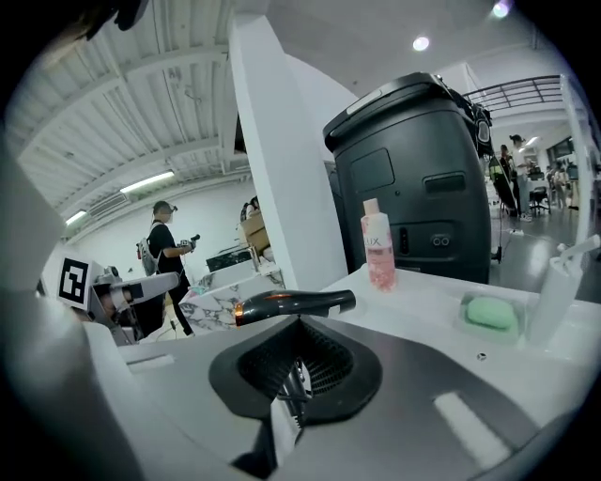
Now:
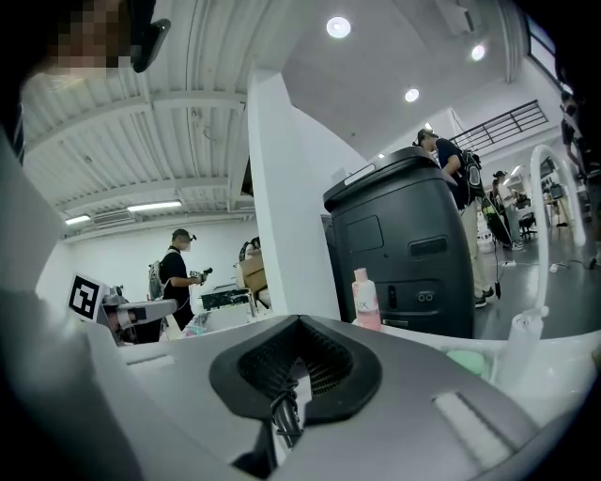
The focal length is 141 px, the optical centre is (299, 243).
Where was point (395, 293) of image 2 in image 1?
[407, 237]
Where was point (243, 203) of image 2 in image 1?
[238, 162]
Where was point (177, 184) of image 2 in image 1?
[167, 154]
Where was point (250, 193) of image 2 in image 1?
[244, 151]
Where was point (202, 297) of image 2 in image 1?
[207, 261]
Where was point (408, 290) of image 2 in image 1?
[422, 233]
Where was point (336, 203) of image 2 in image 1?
[339, 139]
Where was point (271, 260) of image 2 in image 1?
[269, 205]
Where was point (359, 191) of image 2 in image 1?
[364, 122]
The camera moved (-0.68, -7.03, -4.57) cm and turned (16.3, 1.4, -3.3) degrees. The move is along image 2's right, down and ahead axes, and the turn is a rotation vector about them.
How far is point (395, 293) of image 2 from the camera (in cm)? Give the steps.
In image 1: (407, 237)
Lens distortion: too large to triangulate
Depth ≈ 43.9 cm
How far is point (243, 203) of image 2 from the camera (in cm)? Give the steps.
In image 1: (238, 162)
Lens distortion: too large to triangulate
Depth ≈ 342.3 cm
